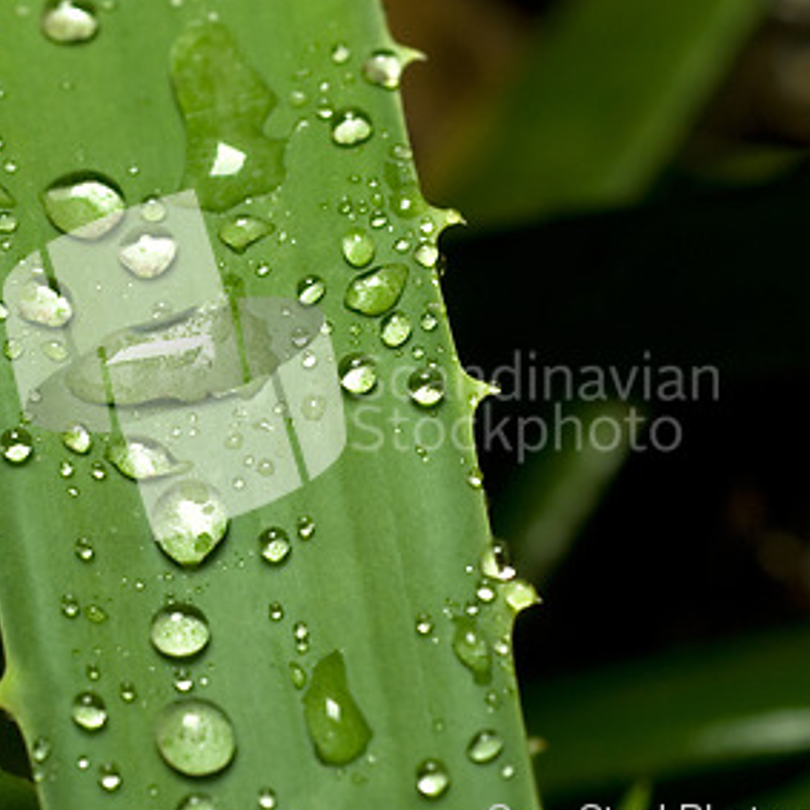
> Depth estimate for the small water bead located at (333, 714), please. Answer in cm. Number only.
17.7
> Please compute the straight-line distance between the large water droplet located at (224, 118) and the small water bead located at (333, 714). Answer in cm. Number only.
5.2
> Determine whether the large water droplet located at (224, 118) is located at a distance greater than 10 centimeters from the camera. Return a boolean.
true
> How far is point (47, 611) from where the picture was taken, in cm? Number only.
17.5
